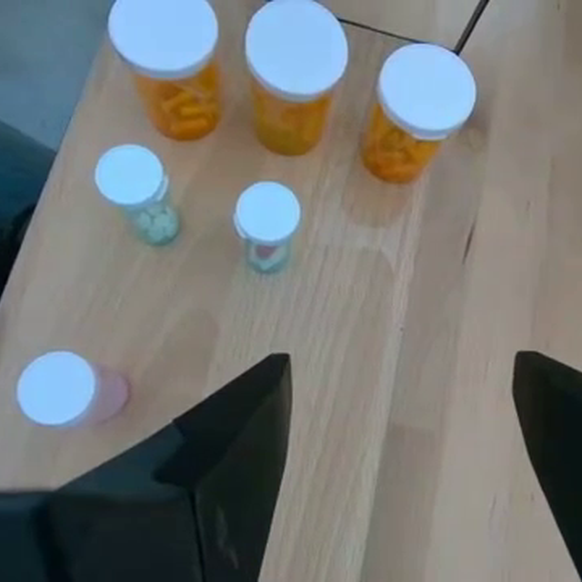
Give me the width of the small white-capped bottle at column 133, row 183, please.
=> 21 millimeters, roughly.
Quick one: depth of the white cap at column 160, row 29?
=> I'd say 222 millimeters.
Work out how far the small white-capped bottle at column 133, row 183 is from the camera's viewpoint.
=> Estimated at 211 millimeters.
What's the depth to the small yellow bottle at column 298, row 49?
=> The small yellow bottle at column 298, row 49 sits about 229 millimeters away.
